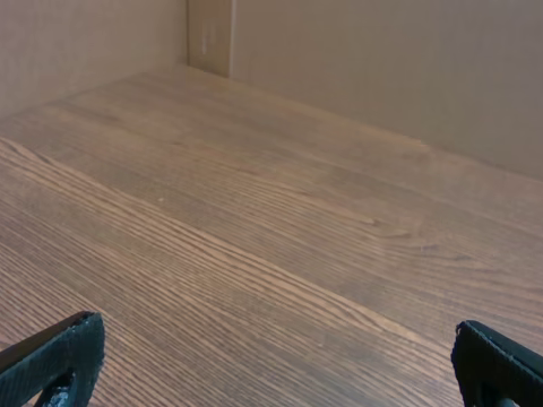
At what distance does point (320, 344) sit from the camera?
0.886 feet

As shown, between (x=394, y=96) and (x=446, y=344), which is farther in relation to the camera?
(x=394, y=96)

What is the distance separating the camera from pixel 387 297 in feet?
1.028

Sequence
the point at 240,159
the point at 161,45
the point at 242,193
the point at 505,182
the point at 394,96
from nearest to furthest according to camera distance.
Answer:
the point at 242,193 < the point at 240,159 < the point at 505,182 < the point at 394,96 < the point at 161,45

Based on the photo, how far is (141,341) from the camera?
254 mm

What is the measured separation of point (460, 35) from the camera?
48.5 cm

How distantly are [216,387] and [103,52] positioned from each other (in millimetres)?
537

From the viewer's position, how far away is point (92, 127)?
48.3cm

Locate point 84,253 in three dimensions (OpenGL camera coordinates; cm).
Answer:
(-15.7, -4.2, -31.0)

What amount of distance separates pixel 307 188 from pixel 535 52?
342 millimetres

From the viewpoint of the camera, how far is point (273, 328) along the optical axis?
27.6cm

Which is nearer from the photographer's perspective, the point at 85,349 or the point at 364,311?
the point at 85,349

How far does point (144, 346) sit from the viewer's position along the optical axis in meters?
0.252

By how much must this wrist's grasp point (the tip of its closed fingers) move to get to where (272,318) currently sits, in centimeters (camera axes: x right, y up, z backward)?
(0.0, -5.4, -18.8)

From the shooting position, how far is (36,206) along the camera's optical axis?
34.9 cm

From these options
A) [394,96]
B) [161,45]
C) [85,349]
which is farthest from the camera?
[161,45]

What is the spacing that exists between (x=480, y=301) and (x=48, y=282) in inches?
14.25

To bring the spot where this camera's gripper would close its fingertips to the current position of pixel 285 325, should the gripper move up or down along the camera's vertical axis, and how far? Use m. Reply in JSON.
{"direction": "down", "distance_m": 0.059}

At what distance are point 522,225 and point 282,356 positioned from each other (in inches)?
13.60

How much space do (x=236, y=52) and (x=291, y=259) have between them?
0.463m

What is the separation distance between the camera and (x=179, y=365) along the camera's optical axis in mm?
244

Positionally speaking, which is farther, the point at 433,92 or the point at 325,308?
the point at 433,92

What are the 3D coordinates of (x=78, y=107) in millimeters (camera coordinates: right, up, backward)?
(-273, 135, -522)

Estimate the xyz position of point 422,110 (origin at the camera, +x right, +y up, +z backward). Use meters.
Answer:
(0.232, 0.143, -0.558)

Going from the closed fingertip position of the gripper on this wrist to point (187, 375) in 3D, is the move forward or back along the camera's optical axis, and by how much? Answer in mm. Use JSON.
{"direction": "forward", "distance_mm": 144}

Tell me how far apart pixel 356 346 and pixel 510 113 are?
1.398ft

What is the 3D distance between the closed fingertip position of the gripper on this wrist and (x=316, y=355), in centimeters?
18.6
